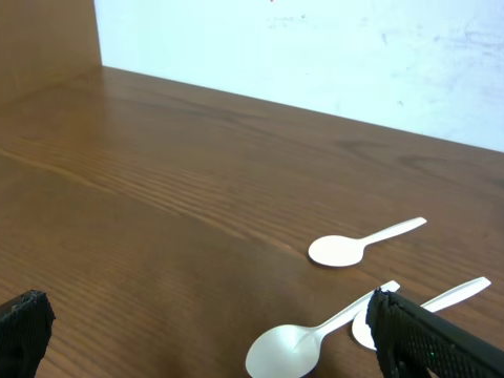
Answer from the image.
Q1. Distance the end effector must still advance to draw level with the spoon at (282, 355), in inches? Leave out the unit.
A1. 3.5

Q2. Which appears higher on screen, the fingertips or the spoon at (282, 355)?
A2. the fingertips

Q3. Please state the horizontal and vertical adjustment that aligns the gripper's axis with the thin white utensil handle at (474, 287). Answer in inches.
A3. right 9.4, then down 5.5

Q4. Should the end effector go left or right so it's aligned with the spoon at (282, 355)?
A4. right

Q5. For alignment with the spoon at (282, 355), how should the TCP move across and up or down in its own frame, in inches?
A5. right 2.1, then down 5.3

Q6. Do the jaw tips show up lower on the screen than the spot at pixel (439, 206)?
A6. yes

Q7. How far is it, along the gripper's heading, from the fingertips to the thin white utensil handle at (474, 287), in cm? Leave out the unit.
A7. 16.3

